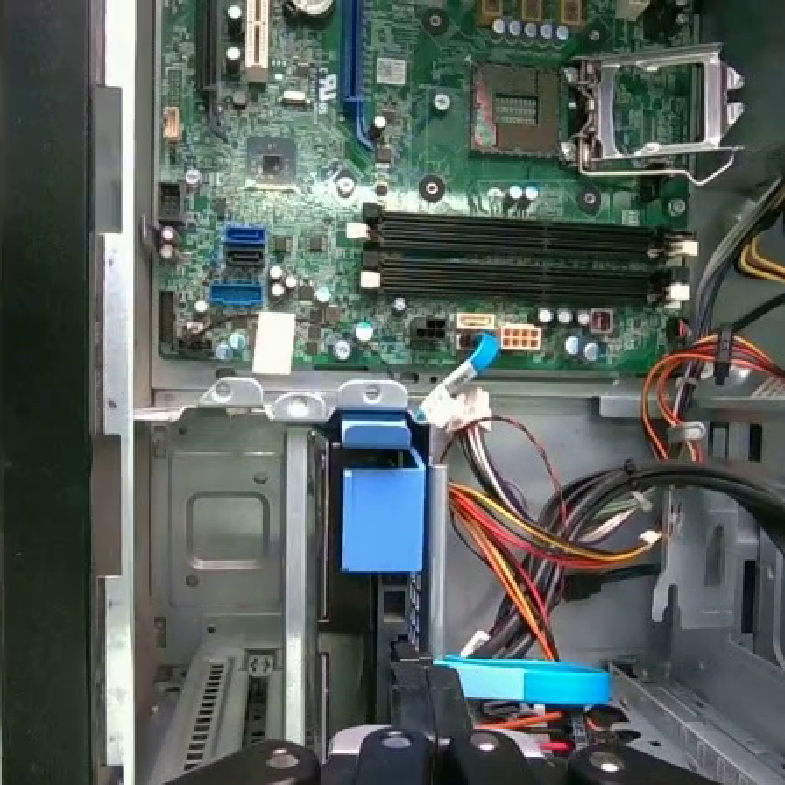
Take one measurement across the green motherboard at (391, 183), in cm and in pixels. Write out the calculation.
Physical span ≈ 24.1 cm
Opposite edges: (159, 181), (686, 187)
Apparent span = sqrt((686 - 159)^2 + (187 - 181)^2) = 527 px
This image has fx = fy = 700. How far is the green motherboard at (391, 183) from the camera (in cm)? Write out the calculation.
Depth = focal length * physical span / apparent span = 700 * 24.1 / 527 = 32.0 cm
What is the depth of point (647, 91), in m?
0.320
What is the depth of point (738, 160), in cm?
30.5
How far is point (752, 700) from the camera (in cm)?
28.1
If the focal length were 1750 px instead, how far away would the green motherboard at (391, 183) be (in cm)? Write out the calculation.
Depth = focal length * physical span / apparent span = 1750 * 24.1 / 527 = 80.0 cm
